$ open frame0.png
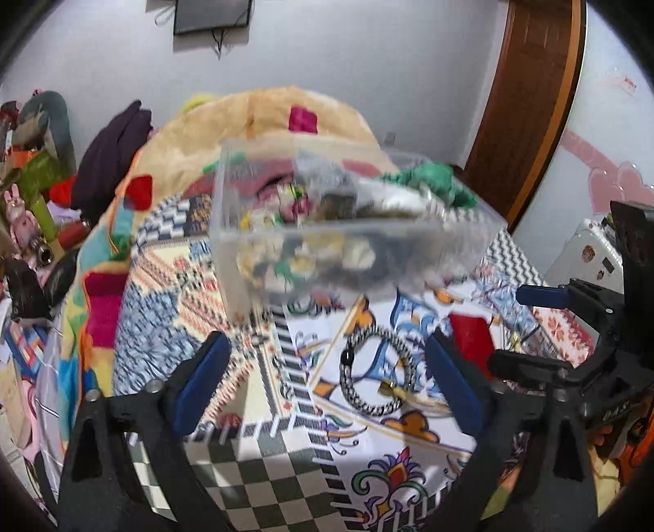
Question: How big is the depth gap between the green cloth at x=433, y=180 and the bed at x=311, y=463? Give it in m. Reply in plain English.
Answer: Estimated 0.09 meters.

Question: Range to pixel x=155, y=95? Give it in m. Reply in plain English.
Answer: Estimated at 0.91 meters.

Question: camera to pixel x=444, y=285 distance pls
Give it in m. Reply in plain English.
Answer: Somewhere near 0.23 meters.

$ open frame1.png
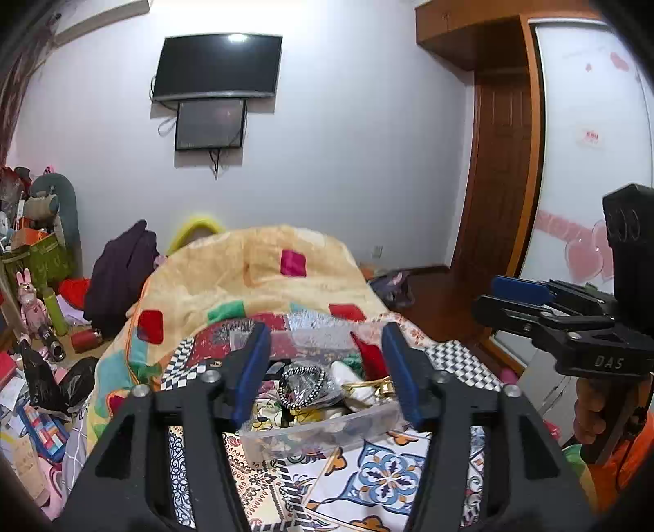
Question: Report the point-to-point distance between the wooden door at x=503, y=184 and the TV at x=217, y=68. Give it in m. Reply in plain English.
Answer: About 2.19 meters.

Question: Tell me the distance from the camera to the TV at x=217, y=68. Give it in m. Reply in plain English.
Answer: 0.98 meters from the camera.

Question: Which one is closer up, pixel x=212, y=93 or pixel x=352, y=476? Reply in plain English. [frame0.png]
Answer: Pixel x=352, y=476, by the look of it.

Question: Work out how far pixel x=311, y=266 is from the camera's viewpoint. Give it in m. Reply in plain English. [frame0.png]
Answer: Estimated at 0.16 meters.

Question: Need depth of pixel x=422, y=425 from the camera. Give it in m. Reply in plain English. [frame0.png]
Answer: 0.13 meters.

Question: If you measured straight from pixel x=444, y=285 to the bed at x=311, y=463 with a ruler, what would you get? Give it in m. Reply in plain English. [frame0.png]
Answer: ~0.20 meters

